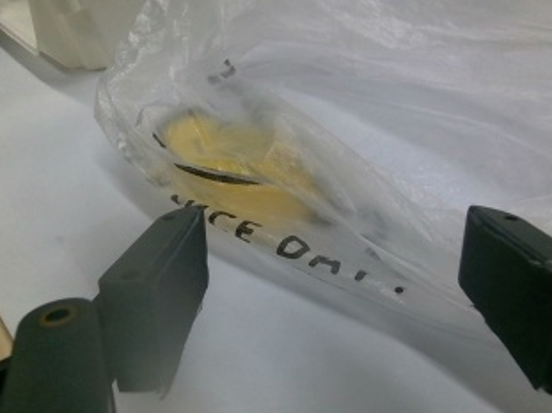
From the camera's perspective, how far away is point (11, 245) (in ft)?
0.668

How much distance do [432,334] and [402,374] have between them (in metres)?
0.021

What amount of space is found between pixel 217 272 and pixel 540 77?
0.910ft

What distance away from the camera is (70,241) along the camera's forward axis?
0.201 m

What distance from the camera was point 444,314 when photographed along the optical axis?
0.492ft

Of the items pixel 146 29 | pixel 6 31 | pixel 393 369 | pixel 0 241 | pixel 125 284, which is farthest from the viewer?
pixel 6 31

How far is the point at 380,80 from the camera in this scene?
0.939 ft

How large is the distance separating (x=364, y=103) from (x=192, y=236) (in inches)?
8.20

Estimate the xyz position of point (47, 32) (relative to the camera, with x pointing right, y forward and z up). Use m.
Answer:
(-0.182, 0.317, 0.139)

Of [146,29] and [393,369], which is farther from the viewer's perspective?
[146,29]

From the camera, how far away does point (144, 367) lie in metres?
0.073

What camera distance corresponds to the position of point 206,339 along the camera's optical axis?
0.156 m

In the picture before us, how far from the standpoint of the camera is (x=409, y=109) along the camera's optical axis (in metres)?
0.255

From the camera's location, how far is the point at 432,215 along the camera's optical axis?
0.600 feet

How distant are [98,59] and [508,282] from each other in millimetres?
356

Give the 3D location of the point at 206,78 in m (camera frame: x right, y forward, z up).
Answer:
(-0.043, 0.246, 0.081)

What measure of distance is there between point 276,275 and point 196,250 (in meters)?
0.087

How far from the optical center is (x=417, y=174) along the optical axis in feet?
0.677

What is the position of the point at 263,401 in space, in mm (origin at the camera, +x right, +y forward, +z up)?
(-4, 138, -70)

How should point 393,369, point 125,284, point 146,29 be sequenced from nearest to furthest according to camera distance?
point 125,284 → point 393,369 → point 146,29

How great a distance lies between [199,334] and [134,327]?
93 mm

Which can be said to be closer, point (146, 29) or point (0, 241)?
point (0, 241)

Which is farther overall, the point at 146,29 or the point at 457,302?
the point at 146,29
